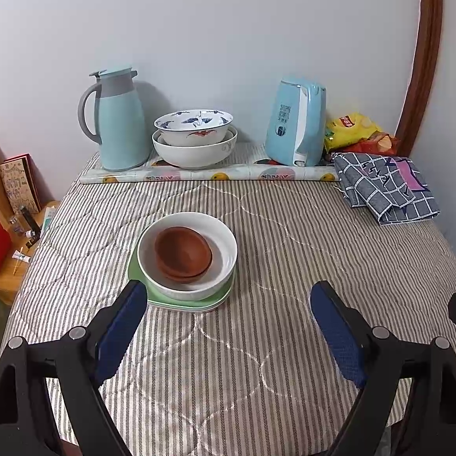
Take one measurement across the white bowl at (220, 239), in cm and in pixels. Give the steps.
Real size ≈ 12.2 cm
Edges: (137, 257), (237, 254)
Size in the image = sqrt((237 - 137)^2 + (257 - 254)^2) = 100 px
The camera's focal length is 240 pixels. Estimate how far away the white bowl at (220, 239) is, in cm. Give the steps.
Distance from the camera = focal length * real size / size in the image = 240 * 12.2 / 100 = 29.3 cm
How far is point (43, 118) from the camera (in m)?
0.524
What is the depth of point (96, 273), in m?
0.334
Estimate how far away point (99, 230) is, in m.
0.400
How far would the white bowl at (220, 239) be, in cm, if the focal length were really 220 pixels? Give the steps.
Distance from the camera = focal length * real size / size in the image = 220 * 12.2 / 100 = 26.8 cm
